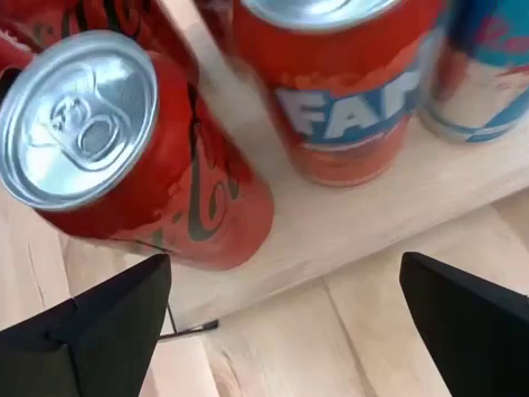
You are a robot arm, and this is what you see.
**To back away from the red can @ column 117, row 157, should the gripper move toward the right or left side of the image?**
Right

**If I slice the image with a vertical cut through the gripper, which piece, left or right, would not contain the red can @ column 117, row 157?**
Right

